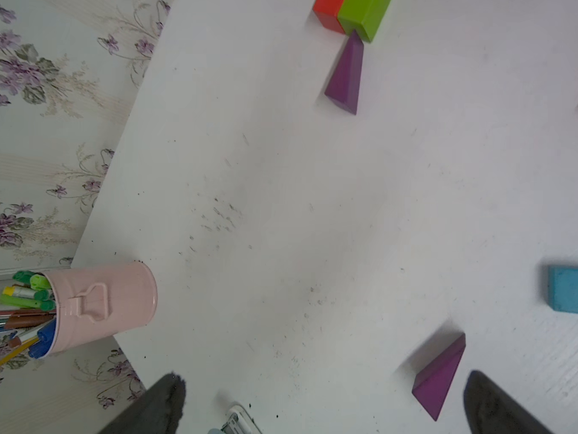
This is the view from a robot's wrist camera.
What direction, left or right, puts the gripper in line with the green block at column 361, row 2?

Right, I think.

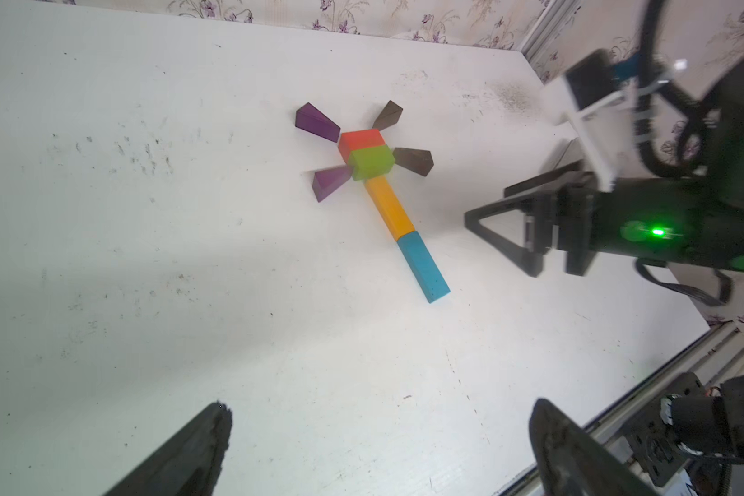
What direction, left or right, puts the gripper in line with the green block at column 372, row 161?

Left, I think.

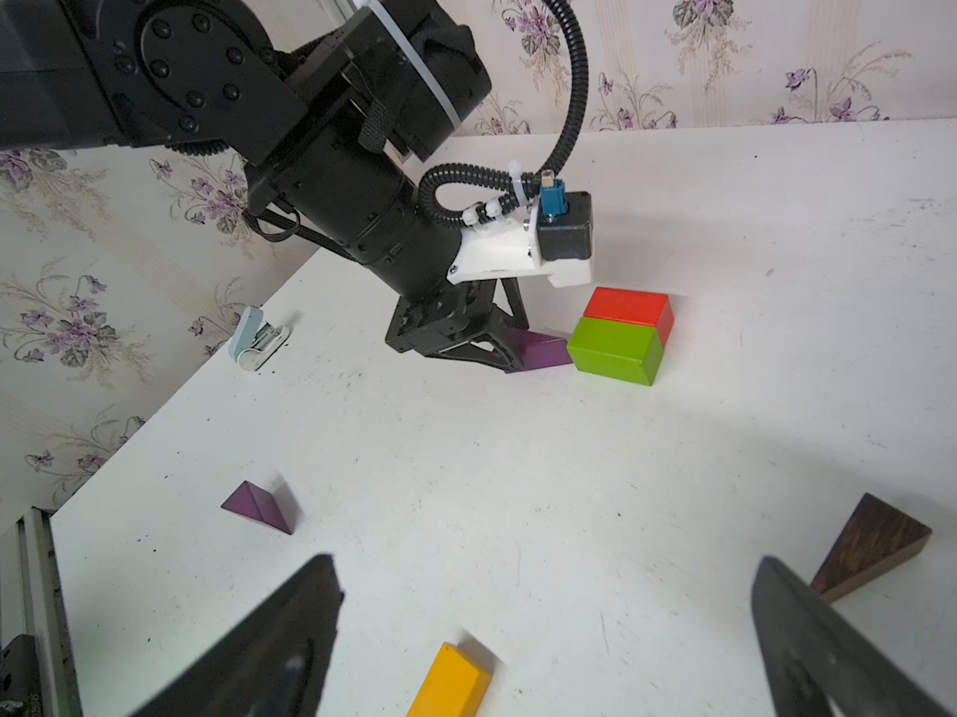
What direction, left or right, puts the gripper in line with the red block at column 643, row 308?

Right, I think.

